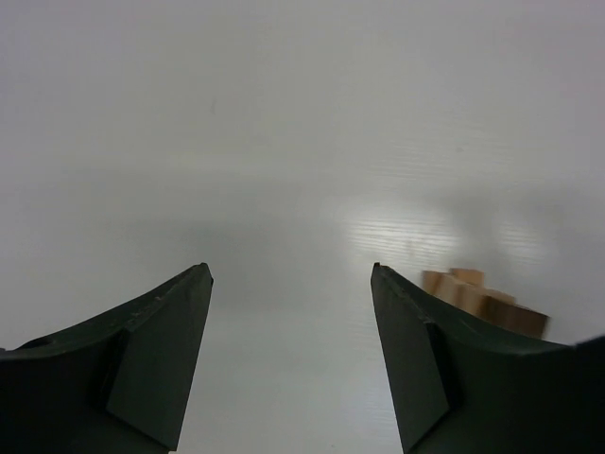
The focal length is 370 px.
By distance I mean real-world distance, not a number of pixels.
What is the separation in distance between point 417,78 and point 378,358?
0.880 ft

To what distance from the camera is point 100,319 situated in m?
0.091

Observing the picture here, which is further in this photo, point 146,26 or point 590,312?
point 146,26

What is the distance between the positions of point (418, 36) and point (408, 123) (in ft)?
0.276

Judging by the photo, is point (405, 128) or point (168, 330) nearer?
point (168, 330)

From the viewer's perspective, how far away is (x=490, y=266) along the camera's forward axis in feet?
1.135

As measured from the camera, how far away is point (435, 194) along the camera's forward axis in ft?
1.144

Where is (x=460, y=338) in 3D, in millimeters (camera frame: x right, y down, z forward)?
(31, 22, 73)

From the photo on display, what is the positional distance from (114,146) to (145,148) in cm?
3.1

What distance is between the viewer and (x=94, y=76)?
36.5cm

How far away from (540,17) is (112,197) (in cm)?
44.4

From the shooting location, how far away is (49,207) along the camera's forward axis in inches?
14.40

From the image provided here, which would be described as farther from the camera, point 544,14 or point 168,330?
point 544,14

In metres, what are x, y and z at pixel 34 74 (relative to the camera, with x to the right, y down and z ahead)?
(-0.272, -0.153, 0.367)

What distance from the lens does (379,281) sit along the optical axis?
0.131 metres

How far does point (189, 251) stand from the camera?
0.359 m

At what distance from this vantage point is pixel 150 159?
1.184 ft

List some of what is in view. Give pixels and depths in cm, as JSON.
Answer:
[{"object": "tower", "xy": [477, 298], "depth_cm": 27.4}]
